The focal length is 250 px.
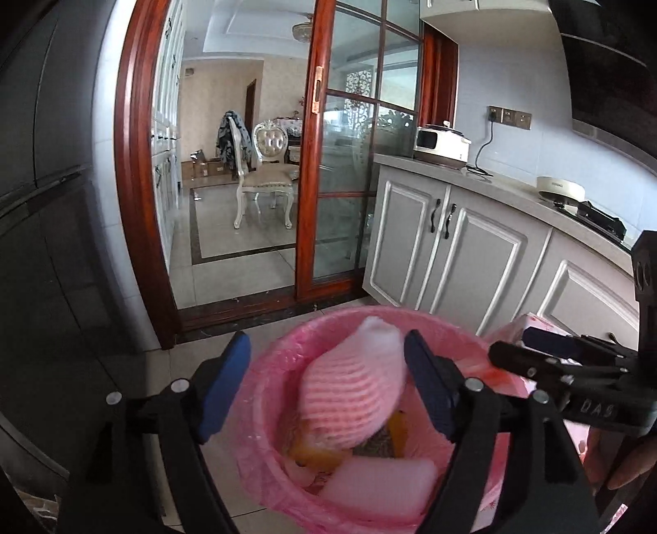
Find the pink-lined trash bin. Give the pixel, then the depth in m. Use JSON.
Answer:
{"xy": [263, 394], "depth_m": 0.170}

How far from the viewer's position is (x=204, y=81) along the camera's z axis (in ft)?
11.554

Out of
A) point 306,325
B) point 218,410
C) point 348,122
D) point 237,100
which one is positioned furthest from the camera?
point 237,100

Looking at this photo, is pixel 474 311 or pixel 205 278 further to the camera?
pixel 205 278

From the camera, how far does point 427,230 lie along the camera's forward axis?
2.900ft

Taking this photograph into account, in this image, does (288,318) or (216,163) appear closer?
(288,318)

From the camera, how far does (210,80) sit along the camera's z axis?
357.0 cm

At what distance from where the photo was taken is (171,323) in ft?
3.189

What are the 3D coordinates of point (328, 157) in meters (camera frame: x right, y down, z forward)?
(0.002, -0.523, 1.097)

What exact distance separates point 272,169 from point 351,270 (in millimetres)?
1871

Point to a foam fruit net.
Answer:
(352, 390)

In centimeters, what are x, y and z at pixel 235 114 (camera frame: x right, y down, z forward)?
(-83.4, -139.3, 184.7)

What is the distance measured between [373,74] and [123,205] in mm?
1234

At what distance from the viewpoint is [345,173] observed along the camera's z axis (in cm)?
118.8

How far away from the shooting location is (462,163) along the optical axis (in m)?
0.985

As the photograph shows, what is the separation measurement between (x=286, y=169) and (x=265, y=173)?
1.052ft

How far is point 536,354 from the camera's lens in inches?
4.23

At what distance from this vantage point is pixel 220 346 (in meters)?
1.035

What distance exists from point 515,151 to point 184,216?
3.058m
